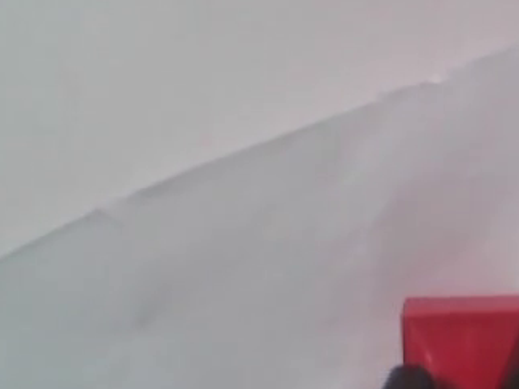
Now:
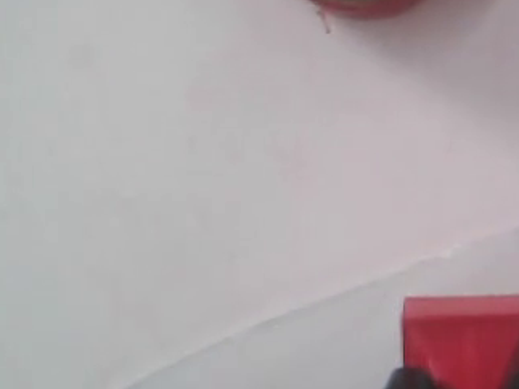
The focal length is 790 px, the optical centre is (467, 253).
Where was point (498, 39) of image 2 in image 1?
out of view
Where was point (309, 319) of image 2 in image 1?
[230, 178]
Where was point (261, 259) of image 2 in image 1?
[152, 85]
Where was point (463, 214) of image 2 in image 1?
[464, 15]
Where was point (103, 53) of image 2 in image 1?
out of view
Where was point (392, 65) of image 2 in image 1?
out of view
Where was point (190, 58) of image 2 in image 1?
out of view
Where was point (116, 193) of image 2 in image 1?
out of view
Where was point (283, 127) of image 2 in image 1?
out of view
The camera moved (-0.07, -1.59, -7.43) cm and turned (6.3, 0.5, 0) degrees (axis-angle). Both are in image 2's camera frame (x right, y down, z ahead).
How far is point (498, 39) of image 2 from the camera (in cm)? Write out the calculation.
In image 1: out of view, so can't triangulate
Depth: about 22.0 cm
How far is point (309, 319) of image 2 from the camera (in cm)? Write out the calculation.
In image 1: (230, 178)
Lens distortion: small
With the camera's turn undone = (230, 178) rotated by (-6.3, -0.5, 0) degrees = (224, 265)
Parallax in x = 224 - 309 = -85 px
Pixels from centre = 224 - 467 = -243 px
Depth = (focal length * move right - pixels from centre * move ahead) / parallax = (790 * (-0.07) - (-243) * (-7.43)) / (-85) = (-55.3 - 1805.49) / (-85) = -1860.79 / (-85) = 21.9 cm
